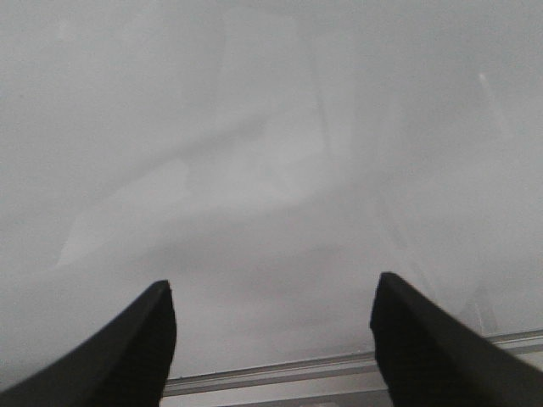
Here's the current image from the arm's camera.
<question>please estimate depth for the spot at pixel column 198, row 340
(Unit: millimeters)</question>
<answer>276 millimeters</answer>
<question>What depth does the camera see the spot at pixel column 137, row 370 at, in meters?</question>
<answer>0.088 meters</answer>
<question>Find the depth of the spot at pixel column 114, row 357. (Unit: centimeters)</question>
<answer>7.7 centimeters</answer>
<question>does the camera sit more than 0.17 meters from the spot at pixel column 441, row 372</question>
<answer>no</answer>
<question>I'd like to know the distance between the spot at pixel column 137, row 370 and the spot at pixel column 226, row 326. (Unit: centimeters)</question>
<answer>18.6 centimeters</answer>
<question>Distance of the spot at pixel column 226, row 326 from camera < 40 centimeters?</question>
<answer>yes</answer>
